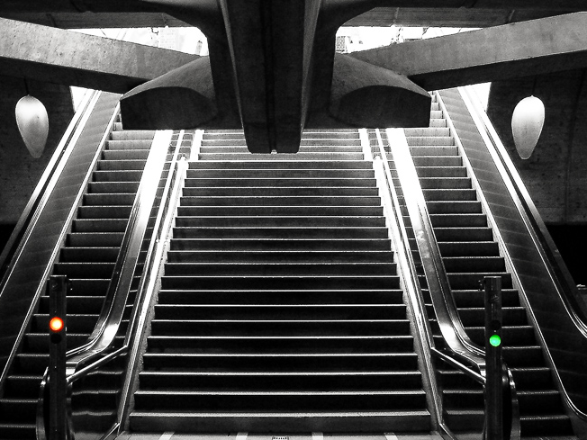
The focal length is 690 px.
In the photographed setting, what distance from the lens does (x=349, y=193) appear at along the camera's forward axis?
10.4 meters

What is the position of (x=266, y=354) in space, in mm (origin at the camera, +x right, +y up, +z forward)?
(-296, -1451, 7471)

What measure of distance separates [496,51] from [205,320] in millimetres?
4214

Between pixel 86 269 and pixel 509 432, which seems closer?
pixel 509 432

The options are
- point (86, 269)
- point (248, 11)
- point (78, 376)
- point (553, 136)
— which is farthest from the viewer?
point (553, 136)

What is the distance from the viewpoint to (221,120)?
715cm

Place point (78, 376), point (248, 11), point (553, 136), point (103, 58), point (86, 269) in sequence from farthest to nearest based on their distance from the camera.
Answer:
1. point (553, 136)
2. point (86, 269)
3. point (103, 58)
4. point (78, 376)
5. point (248, 11)

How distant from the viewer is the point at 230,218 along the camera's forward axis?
968 centimetres

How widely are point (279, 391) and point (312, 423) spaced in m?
0.60

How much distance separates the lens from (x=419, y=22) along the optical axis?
1269 cm

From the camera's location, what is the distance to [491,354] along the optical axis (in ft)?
15.7

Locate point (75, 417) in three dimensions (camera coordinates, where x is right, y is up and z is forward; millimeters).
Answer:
(-1663, -1508, 5269)

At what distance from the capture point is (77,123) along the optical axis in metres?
11.6

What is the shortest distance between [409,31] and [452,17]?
5605 millimetres

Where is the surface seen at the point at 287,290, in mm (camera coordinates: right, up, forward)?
(-72, -849, 8410)

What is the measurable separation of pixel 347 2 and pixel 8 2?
7.79ft

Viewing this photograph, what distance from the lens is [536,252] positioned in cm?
838

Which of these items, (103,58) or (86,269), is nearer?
(103,58)

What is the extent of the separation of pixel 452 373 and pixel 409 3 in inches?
134

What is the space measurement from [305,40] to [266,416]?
362 cm

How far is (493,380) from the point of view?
4.80 meters

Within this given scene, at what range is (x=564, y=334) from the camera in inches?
284

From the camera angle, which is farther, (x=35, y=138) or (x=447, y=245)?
(x=447, y=245)
